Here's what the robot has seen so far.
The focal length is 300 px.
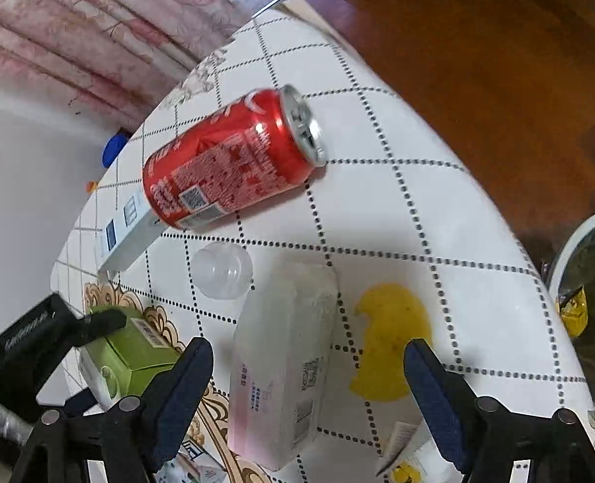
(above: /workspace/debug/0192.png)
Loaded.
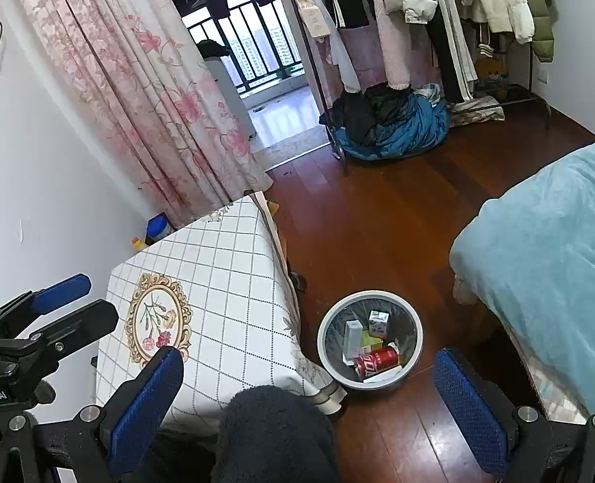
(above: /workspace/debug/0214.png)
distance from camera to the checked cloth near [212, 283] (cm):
69.5
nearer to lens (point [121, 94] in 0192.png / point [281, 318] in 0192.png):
point [281, 318] in 0192.png
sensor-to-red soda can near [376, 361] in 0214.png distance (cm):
73.4
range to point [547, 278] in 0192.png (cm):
24.5
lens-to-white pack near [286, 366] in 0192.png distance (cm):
13.0
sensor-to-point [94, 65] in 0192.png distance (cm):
62.2
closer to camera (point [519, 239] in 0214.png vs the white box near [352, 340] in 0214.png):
point [519, 239] in 0214.png
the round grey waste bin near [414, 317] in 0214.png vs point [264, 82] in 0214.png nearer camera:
round grey waste bin near [414, 317] in 0214.png
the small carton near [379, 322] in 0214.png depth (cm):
74.2
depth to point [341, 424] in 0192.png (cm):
15.7
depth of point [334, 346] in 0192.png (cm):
16.8
